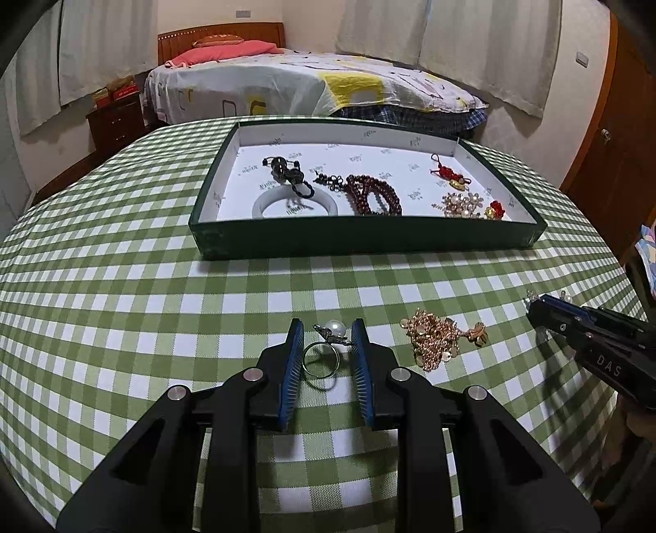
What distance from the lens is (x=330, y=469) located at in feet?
0.300

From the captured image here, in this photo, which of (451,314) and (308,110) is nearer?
(451,314)

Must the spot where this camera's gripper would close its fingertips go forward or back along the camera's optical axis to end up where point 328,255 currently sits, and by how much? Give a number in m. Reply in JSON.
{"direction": "forward", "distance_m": 0.050}

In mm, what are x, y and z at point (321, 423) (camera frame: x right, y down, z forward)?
(-3, 78, 107)

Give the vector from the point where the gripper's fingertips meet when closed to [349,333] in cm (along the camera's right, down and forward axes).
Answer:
(1.3, 0.5, 1.1)

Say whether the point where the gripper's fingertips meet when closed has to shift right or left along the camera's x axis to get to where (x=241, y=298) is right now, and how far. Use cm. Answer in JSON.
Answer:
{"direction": "left", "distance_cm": 5.3}

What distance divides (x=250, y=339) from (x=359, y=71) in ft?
2.639

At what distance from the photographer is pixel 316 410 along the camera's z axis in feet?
0.366

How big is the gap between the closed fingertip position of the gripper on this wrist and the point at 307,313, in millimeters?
23

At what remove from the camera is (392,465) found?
93 millimetres

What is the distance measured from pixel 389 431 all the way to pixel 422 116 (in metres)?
0.970

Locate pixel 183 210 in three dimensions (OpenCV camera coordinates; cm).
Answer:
(-13.3, -4.9, 20.2)

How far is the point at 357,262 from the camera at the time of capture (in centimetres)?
17.9

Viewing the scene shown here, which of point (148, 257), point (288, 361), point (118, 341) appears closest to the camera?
point (288, 361)

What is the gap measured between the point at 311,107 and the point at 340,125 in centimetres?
24.3

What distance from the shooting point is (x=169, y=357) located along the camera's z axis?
11.8 cm

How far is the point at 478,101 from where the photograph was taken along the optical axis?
3.666ft

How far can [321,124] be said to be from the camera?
29.4 cm

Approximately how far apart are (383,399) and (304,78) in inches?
23.64

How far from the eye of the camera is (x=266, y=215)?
20.2cm

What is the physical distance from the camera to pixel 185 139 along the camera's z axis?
0.362m

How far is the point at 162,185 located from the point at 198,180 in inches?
1.84

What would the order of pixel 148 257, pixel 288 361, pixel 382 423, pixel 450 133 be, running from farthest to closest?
pixel 450 133 → pixel 148 257 → pixel 288 361 → pixel 382 423

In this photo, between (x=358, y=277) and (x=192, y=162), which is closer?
(x=358, y=277)

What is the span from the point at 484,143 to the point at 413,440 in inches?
75.06

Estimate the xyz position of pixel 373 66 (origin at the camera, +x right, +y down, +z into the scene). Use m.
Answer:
(0.224, -0.982, 0.955)

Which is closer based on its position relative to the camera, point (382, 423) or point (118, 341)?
point (382, 423)
